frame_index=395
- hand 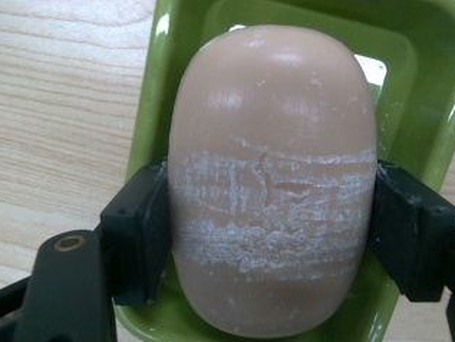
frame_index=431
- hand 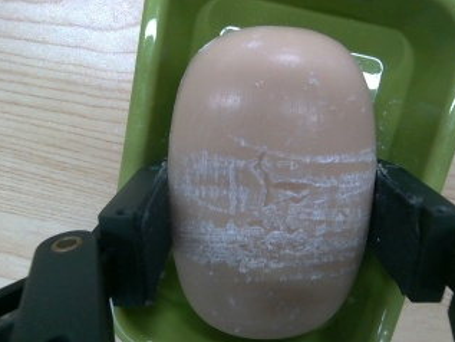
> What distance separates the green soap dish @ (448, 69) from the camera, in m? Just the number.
0.082
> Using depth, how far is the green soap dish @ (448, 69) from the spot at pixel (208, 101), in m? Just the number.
0.068
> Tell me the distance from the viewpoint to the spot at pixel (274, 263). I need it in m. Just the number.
0.074
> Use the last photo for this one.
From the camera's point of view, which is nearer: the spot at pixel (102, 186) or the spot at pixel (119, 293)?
spot at pixel (119, 293)
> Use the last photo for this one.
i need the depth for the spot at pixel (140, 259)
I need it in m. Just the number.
0.067
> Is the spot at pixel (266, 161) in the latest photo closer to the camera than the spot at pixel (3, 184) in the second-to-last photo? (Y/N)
Y
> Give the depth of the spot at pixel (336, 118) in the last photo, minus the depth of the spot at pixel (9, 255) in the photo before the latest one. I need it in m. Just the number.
-0.079
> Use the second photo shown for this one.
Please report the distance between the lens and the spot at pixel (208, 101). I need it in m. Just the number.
0.069
